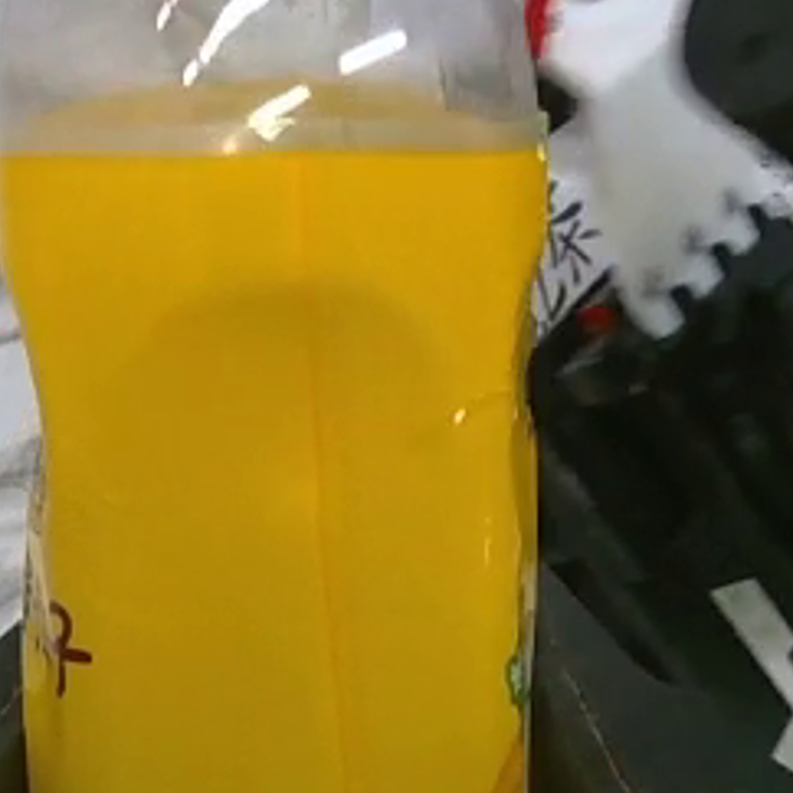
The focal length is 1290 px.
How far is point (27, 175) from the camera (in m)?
0.09
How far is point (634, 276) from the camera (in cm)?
26.1
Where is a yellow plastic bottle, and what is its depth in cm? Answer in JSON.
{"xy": [270, 126], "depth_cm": 8.1}
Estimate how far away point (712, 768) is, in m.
0.09
